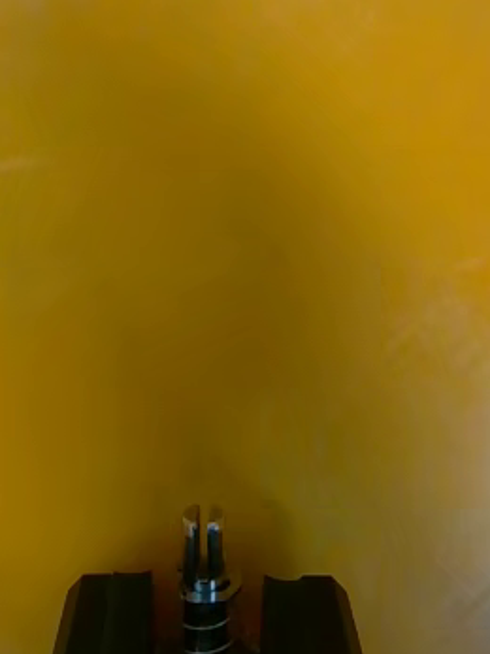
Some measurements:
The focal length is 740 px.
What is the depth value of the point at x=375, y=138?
8.9 centimeters
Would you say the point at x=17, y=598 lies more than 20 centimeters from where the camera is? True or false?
false
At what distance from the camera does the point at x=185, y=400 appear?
9.8 centimeters
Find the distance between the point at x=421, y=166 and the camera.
9.1 centimeters
